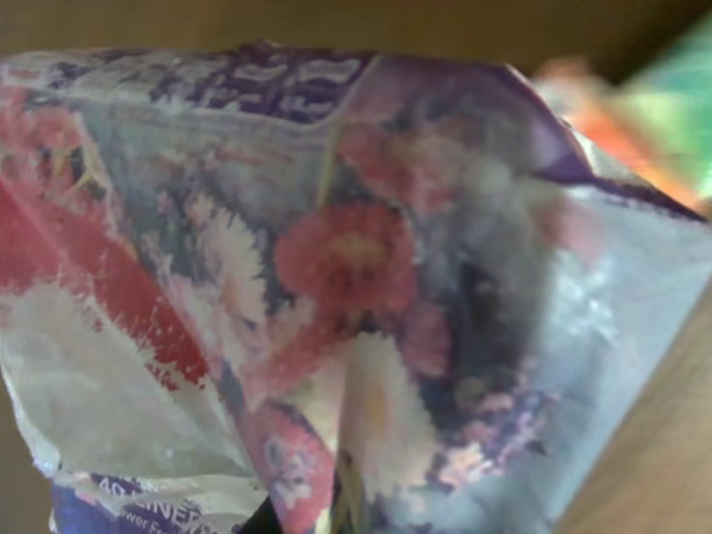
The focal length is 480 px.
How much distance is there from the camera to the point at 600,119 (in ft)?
0.565

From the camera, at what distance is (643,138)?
0.554 ft

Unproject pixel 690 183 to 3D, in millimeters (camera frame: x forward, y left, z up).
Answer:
(165, -120, 30)

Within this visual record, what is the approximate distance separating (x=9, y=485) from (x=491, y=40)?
34.4 cm

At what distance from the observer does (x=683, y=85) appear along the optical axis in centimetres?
16.5

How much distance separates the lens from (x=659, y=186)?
167mm

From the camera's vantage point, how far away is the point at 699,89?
0.536 feet

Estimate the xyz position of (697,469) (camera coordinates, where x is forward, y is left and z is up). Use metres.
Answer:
(0.190, -0.141, -0.084)

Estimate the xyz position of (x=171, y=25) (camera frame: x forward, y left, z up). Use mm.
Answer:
(251, 95, 124)

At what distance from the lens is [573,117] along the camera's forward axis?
174 millimetres

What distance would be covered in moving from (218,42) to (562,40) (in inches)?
6.46

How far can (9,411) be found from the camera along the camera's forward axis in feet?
0.910

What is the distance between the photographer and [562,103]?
0.175 meters

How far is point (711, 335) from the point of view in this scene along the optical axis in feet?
0.619
